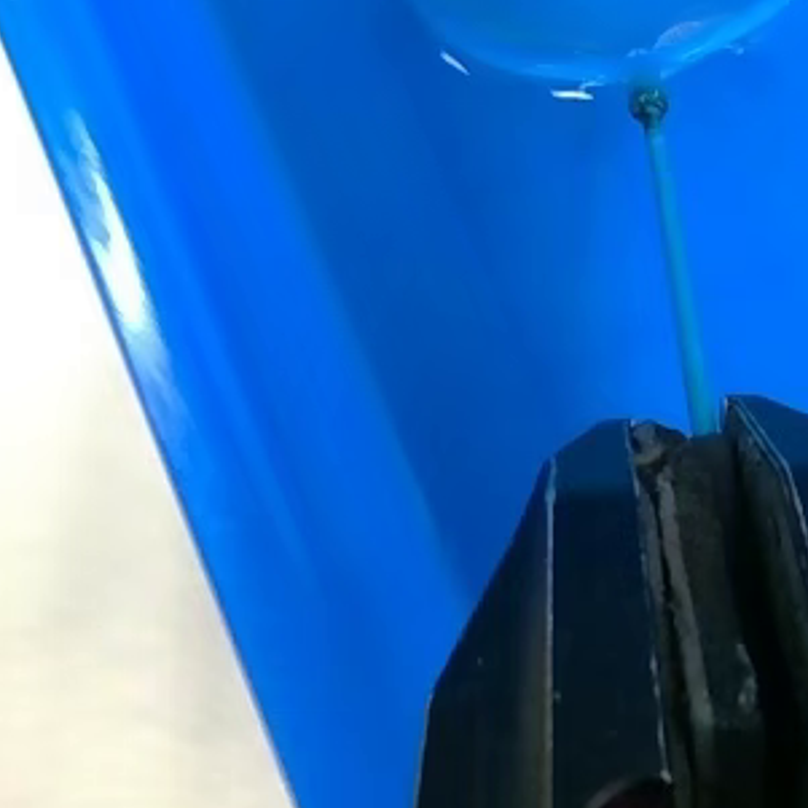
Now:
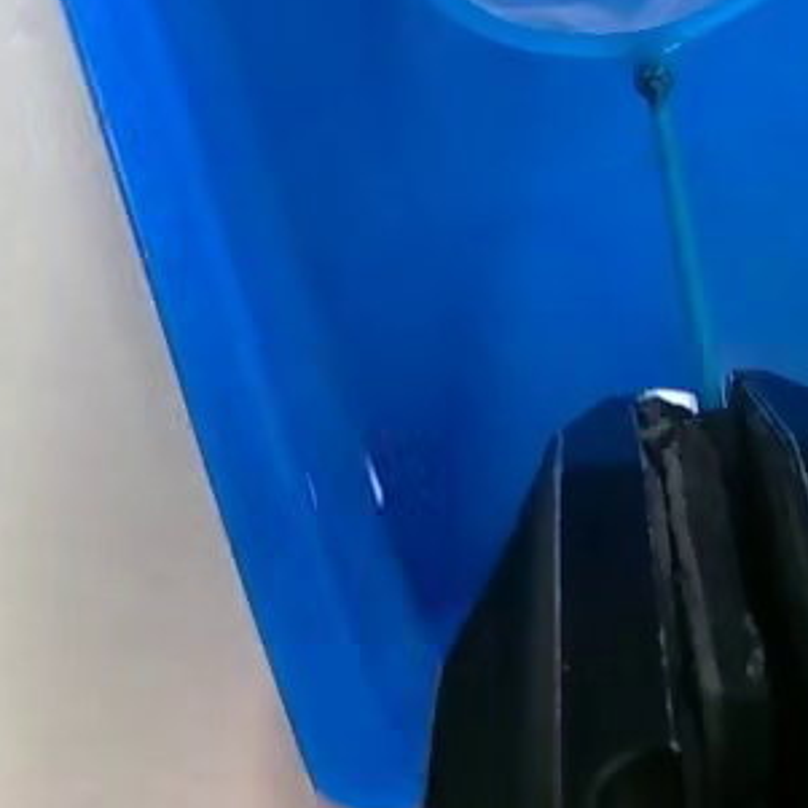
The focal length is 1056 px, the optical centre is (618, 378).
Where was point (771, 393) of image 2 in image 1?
on the gripper
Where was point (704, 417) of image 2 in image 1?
on the gripper
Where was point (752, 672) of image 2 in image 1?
on the gripper
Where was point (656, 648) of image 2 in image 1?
on the gripper
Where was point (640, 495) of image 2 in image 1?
on the gripper
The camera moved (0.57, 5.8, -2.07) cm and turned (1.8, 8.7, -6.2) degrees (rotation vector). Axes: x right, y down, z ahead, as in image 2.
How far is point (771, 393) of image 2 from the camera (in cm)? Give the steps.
Same point in image 1: it moves with the camera, so can't triangulate
Estimated depth ≈ 8.0 cm
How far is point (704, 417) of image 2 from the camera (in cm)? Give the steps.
Same point in image 1: it moves with the camera, so can't triangulate
Estimated depth ≈ 8.3 cm
